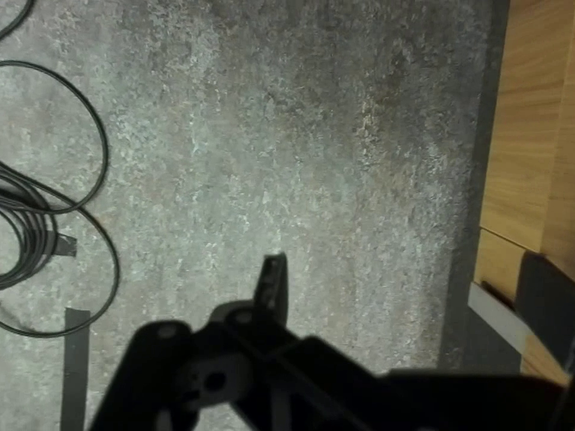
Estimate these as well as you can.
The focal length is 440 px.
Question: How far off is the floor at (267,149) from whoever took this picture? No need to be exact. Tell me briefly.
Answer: The depth is 0.87 meters.

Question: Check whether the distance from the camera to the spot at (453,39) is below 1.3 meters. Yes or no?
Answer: yes

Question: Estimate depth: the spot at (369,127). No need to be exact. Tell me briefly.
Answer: About 0.86 meters from the camera.

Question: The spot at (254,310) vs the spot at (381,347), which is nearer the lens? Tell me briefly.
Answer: The spot at (254,310), by the look of it.

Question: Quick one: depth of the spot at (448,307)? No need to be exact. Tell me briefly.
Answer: That's 0.93 meters.

